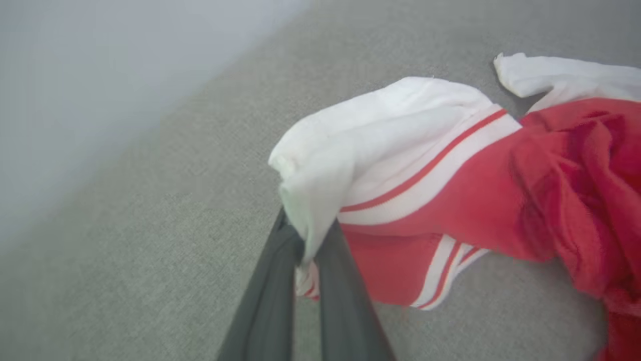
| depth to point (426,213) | 0.123 m |
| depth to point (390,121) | 0.120 m |
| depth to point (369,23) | 0.282 m |
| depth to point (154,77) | 0.379 m |
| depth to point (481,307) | 0.148 m |
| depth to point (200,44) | 0.402 m |
